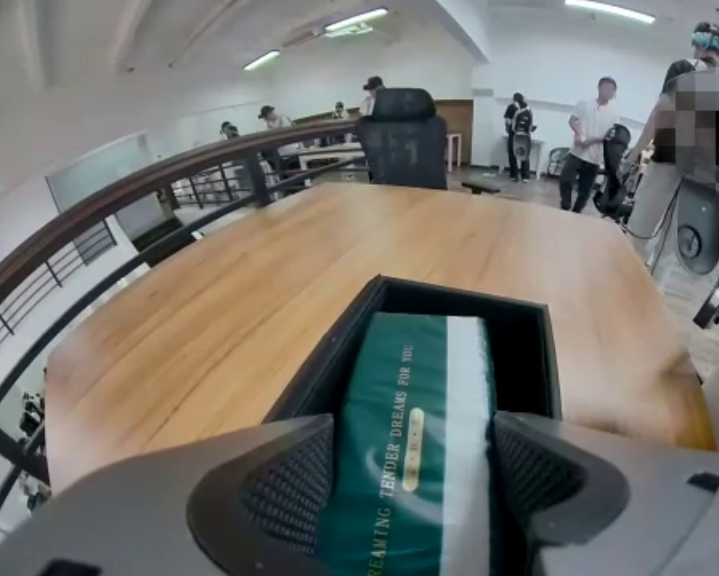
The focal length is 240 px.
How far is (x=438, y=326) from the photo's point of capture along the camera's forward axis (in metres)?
0.111

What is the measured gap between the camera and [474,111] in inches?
143.57

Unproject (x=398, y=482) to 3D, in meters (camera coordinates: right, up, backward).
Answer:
(0.011, -0.070, -0.072)

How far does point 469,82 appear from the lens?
3477 millimetres

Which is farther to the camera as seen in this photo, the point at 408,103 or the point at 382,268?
the point at 408,103

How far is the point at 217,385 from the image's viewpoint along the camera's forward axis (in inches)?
9.15

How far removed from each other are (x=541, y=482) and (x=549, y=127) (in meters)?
5.144

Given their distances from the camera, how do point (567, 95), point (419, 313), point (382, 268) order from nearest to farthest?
point (419, 313), point (382, 268), point (567, 95)

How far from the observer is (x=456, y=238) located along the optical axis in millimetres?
409

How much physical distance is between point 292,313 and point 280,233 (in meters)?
0.293

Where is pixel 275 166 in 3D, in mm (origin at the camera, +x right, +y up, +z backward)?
(-1047, 1446, -2775)

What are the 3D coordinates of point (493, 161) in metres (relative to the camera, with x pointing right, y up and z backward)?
(2.496, 2.549, -3.943)

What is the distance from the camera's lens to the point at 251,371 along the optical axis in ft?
0.791

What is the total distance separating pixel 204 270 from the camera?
17.89 inches

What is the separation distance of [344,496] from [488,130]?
5.292m

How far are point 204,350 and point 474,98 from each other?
208.99 inches

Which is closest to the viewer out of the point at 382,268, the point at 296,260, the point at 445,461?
the point at 445,461

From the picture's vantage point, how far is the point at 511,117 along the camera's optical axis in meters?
2.803

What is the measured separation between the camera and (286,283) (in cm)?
36.4

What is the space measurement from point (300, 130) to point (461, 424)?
122.9cm

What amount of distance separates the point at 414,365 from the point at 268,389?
0.571 feet

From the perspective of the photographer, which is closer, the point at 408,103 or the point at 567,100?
the point at 408,103

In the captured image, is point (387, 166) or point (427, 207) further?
point (387, 166)
